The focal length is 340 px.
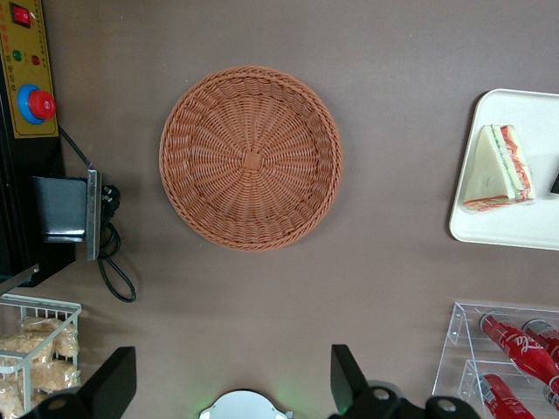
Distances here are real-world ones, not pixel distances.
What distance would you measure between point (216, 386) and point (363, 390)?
2.313 ft

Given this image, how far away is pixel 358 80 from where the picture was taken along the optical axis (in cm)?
55.7

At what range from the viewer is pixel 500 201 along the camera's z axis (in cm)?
51.6

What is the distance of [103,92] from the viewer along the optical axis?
1.862ft

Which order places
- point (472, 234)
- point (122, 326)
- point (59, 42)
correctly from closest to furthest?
point (59, 42) < point (472, 234) < point (122, 326)

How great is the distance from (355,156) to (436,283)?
0.295 meters

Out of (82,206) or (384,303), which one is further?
(384,303)

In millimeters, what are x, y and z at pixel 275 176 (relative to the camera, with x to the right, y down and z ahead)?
(-11, -64, 586)

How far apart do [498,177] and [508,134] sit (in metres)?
0.092

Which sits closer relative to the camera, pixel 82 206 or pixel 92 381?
pixel 92 381

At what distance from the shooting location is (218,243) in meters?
0.577

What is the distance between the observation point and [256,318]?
0.676 m

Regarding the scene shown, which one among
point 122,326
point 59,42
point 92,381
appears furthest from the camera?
point 122,326

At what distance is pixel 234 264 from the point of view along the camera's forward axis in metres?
0.646

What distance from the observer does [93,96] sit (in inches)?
22.43

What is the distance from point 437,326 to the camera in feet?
2.214

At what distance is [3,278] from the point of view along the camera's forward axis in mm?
485

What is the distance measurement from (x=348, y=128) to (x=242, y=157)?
0.618 feet

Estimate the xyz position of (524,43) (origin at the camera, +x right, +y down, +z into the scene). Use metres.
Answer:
(0.388, -0.273, 0.540)

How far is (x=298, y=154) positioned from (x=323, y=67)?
14.6cm

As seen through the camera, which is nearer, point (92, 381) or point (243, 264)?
point (92, 381)

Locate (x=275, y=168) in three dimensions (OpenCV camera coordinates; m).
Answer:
(-0.011, -0.079, 0.582)

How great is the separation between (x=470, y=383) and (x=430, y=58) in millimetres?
631
